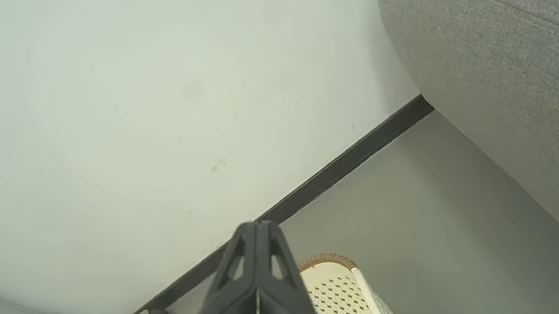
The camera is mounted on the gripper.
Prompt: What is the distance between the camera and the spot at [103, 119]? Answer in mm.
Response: 630 millimetres

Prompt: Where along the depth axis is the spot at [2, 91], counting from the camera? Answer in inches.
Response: 23 inches

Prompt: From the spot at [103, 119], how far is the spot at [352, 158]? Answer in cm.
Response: 46 centimetres

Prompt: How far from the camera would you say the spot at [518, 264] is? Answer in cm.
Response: 45 centimetres

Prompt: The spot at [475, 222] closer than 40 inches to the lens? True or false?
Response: True

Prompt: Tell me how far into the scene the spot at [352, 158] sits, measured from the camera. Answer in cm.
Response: 74 centimetres

